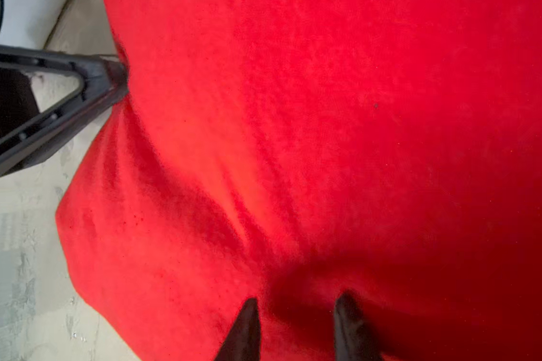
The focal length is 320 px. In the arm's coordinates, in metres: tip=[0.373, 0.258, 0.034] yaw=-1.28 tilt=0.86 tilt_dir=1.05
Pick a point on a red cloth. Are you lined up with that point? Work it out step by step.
Red cloth: pixel (441, 110)
Spot straight below the gripper: (307, 310)
Gap right in the image: about 0.043 m
Gap up in the image: about 0.053 m
Image right, in the arm's axes = (cos(yaw), sin(yaw)) = (cos(-1.28), sin(-1.28)) = (0.287, -0.958)
Image up, in the arm's axes = (-sin(yaw), cos(yaw)) = (0.958, 0.287)
Move = gap right * image right + gap up * image up = 0.043 * (0.287, -0.958) + 0.053 * (0.958, 0.287) = (0.063, -0.026) m
Goal = tip + move = (0.373, 0.258) + (0.063, -0.026) = (0.436, 0.232) m
Distance to move = sqrt(0.063^2 + (-0.026)^2) = 0.068 m
Lined up (within 0.02 m)? 0.068 >= 0.02, so no
